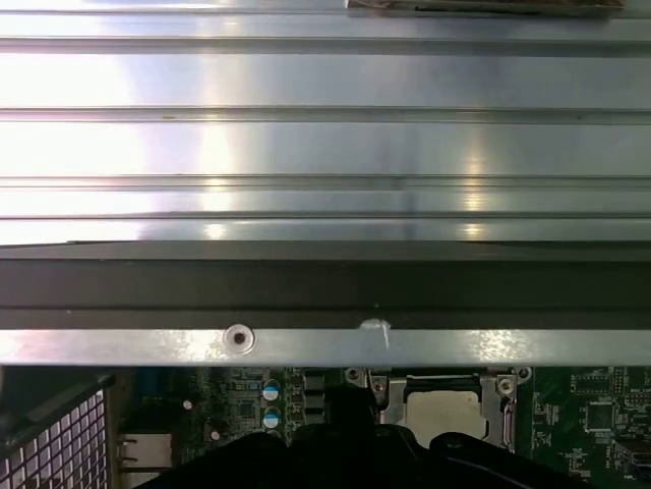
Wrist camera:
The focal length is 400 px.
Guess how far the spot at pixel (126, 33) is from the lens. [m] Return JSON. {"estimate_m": 0.223}
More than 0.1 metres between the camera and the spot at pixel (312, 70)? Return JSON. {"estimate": true}
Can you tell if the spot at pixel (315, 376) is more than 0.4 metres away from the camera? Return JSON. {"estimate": false}
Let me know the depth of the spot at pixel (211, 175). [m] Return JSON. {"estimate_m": 0.232}
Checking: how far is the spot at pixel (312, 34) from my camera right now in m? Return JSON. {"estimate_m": 0.229}
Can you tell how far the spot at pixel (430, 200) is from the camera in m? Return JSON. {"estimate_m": 0.239}
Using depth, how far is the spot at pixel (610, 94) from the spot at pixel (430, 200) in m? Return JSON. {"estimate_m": 0.123}
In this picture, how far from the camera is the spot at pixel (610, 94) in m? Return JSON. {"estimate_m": 0.234}
